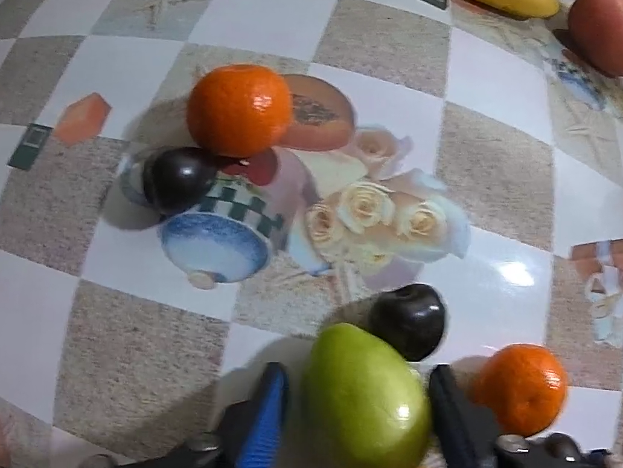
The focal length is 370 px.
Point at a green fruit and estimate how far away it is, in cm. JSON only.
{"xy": [365, 403], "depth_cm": 9.7}
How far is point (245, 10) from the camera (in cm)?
15.5
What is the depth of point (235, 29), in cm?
15.2
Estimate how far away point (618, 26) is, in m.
0.169
